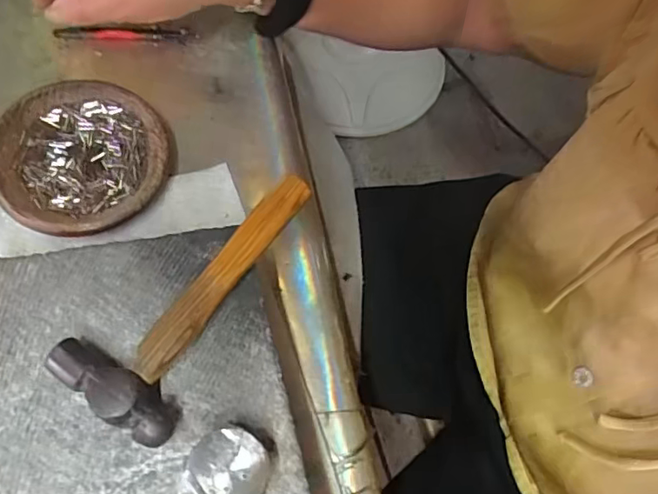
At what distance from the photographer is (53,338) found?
0.837 feet

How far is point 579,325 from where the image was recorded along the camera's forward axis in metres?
0.352

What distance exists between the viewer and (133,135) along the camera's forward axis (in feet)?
1.176

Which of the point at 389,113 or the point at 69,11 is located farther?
the point at 389,113

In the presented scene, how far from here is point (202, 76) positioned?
401mm

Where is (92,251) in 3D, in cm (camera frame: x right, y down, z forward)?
(-12.3, 0.3, 27.5)

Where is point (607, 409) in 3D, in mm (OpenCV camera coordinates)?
(160, 94, 330)

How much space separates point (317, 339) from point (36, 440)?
0.534 feet

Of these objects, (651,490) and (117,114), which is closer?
(651,490)

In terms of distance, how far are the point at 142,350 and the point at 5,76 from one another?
265 millimetres

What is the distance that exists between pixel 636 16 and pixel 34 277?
33.7cm

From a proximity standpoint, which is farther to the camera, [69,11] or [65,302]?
[69,11]

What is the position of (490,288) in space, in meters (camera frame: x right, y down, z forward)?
(0.117, 0.030, 0.408)

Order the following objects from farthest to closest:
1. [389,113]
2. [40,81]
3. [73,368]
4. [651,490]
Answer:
[389,113] > [40,81] > [651,490] > [73,368]

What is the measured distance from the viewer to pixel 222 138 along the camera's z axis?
0.383 metres

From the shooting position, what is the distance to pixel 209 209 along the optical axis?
35.8 cm

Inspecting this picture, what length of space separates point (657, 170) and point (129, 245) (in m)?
0.268

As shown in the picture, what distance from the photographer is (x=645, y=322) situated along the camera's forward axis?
0.308 m

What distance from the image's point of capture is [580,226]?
0.322 m

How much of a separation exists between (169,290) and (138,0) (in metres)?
0.193

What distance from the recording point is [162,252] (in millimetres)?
282

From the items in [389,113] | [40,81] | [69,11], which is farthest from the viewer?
[389,113]

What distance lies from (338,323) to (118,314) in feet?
0.457
